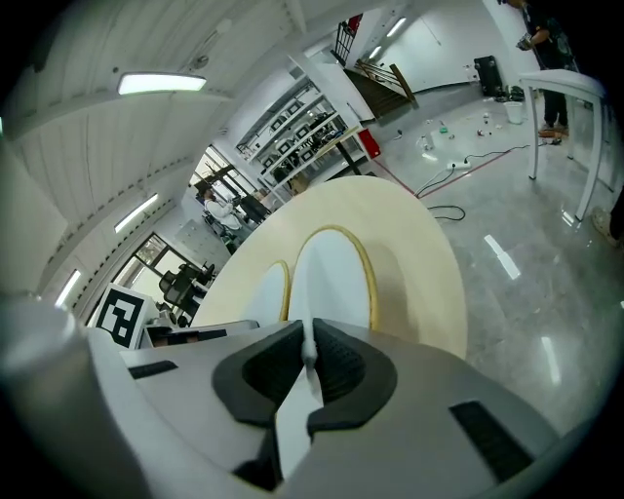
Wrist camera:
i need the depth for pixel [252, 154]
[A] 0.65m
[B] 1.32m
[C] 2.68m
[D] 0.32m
[C] 2.68m
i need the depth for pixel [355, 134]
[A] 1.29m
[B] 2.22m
[B] 2.22m
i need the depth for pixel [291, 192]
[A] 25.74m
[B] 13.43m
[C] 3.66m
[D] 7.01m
[C] 3.66m
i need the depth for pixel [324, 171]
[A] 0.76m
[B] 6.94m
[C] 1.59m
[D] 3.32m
[D] 3.32m
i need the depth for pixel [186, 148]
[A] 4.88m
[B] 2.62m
[B] 2.62m
